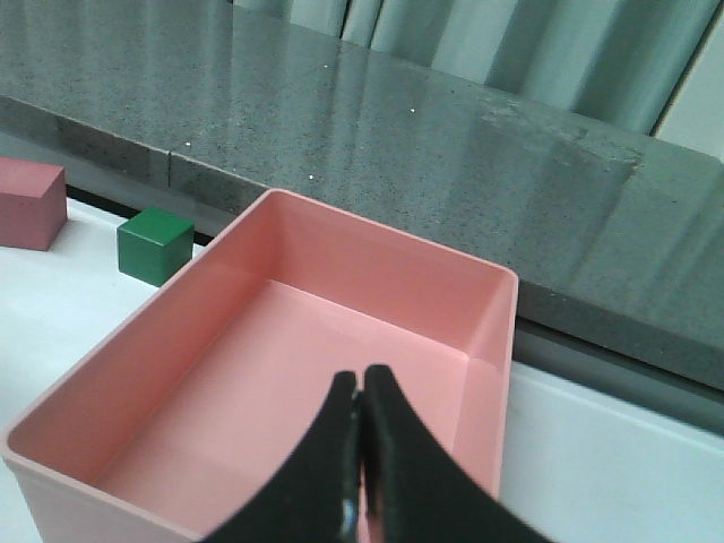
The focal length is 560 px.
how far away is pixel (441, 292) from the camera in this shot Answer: 516 millimeters
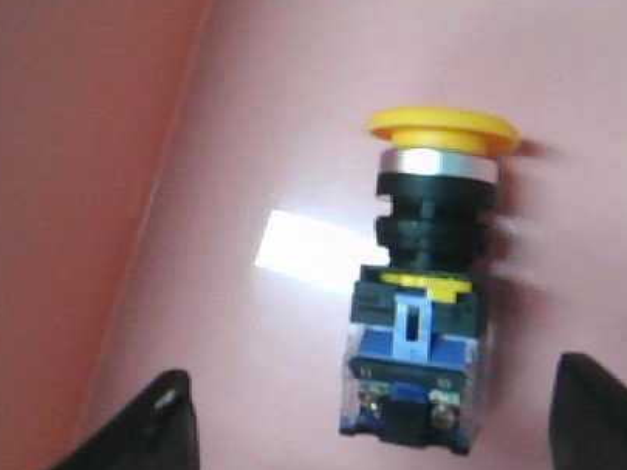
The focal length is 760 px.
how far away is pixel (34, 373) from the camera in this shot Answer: 201 millimeters
